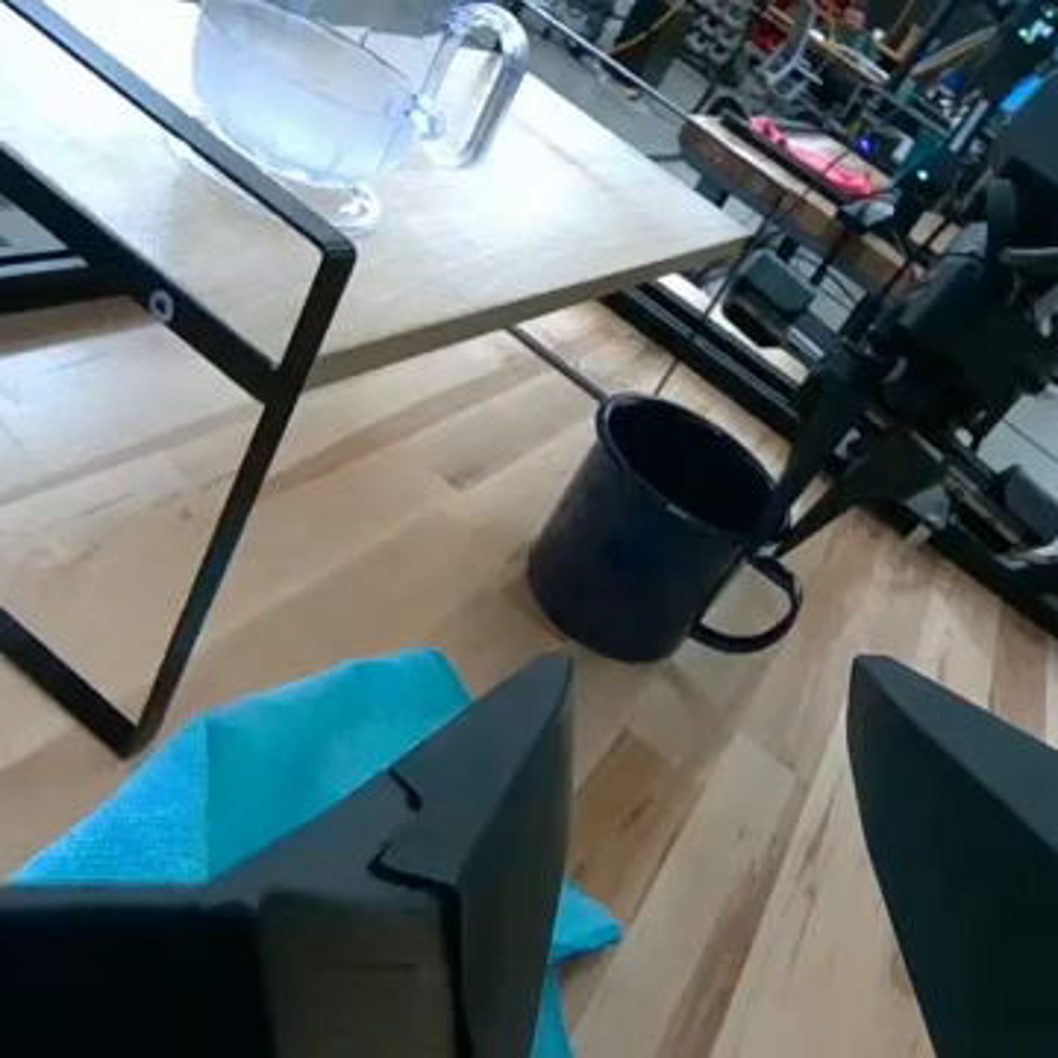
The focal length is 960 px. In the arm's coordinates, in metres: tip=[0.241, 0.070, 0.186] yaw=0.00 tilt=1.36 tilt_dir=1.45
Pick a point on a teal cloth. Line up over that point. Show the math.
Teal cloth: pixel (277, 750)
Going straight down, the gripper lands: below the picture
Error right in the picture ≈ -0.041 m
Error up in the picture ≈ 0.130 m
Picture right, in the arm's axes = (cos(yaw), sin(yaw)) = (cos(0.00), sin(0.00)) = (1.000, 0.000)
Picture up, in the arm's axes = (-sin(yaw), cos(yaw)) = (0.000, 1.000)
Move = error right · picture right + error up · picture up = -0.041 · (1.000, 0.000) + 0.130 · (0.000, 1.000) = (-0.041, 0.130) m
Target = tip + move = (0.241, 0.070) + (-0.041, 0.130) = (0.200, 0.200) m
Length of the move = √((-0.041)² + 0.130²) = 0.136 m
Already lined up (within 0.02 m)? 0.136 ≥ 0.02, so no
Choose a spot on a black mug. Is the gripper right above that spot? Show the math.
Black mug: pixel (650, 533)
Going straight down, the gripper lands: below the picture
Error right in the picture ≈ 0.060 m
Error up in the picture ≈ 0.247 m
Picture right, in the arm's axes = (cos(yaw), sin(yaw)) = (cos(0.00), sin(0.00)) = (1.000, 0.000)
Picture up, in the arm's axes = (-sin(yaw), cos(yaw)) = (0.000, 1.000)
Move = error right · picture right + error up · picture up = 0.060 · (1.000, 0.000) + 0.247 · (0.000, 1.000) = (0.060, 0.247) m
Target = tip + move = (0.241, 0.070) + (0.060, 0.247) = (0.301, 0.317) m
Length of the move = √(0.060² + 0.247²) = 0.254 m
Lined up (within 0.02 m)? 0.254 ≥ 0.02, so no
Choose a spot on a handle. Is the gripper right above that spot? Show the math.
Handle: pixel (736, 645)
Going straight down, the gripper lands: below the picture
Error right in the picture ≈ 0.149 m
Error up in the picture ≈ 0.299 m
Picture right, in the arm's axes = (cos(yaw), sin(yaw)) = (cos(0.00), sin(0.00)) = (1.000, 0.000)
Picture up, in the arm's axes = (-sin(yaw), cos(yaw)) = (0.000, 1.000)
Move = error right · picture right + error up · picture up = 0.149 · (1.000, 0.000) + 0.299 · (0.000, 1.000) = (0.149, 0.299) m
Target = tip + move = (0.241, 0.070) + (0.149, 0.299) = (0.390, 0.369) m
Length of the move = √(0.149² + 0.299²) = 0.334 m
Lined up (within 0.02 m)? 0.334 ≥ 0.02, so no
